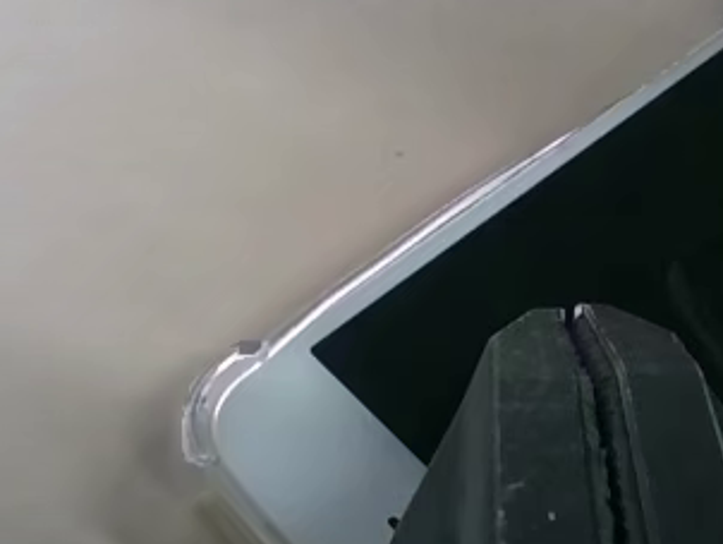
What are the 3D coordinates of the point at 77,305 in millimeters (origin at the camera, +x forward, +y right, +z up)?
(119, -34, -4)

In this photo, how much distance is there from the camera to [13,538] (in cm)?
10.3

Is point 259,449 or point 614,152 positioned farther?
point 614,152

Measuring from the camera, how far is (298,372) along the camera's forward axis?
0.337 ft

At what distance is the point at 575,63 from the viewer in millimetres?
146

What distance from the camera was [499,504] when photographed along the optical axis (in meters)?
0.063

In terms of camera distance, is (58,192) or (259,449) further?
(58,192)

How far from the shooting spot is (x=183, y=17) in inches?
5.81

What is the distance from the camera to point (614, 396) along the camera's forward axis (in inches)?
2.80

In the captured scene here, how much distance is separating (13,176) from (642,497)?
0.097 metres

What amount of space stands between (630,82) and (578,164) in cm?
2.9

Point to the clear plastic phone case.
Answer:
[228, 377]

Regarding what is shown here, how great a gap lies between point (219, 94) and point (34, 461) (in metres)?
0.057

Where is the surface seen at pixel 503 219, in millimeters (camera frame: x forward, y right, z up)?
(117, 18, 7)

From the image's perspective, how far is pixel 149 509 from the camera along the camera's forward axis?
0.105 metres

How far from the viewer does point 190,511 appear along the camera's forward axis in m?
0.104

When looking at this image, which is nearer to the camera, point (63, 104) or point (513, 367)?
point (513, 367)

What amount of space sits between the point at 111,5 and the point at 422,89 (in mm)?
49
